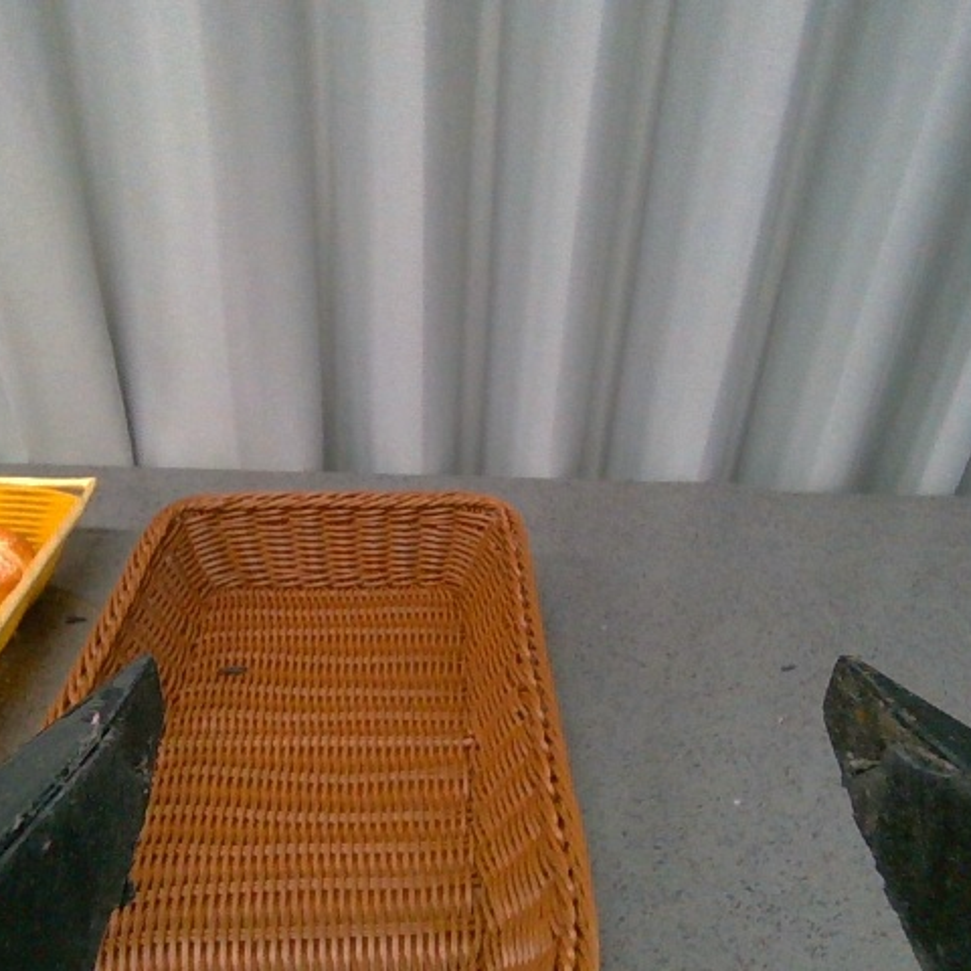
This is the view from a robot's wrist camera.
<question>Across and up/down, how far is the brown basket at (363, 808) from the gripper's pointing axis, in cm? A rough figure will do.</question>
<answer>You'd move 3 centimeters to the left and 26 centimeters down.</answer>
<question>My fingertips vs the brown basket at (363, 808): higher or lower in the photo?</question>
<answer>The fingertips are higher in the photo.</answer>
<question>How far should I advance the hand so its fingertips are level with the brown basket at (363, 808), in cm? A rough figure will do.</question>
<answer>About 19 centimeters, forward only.</answer>
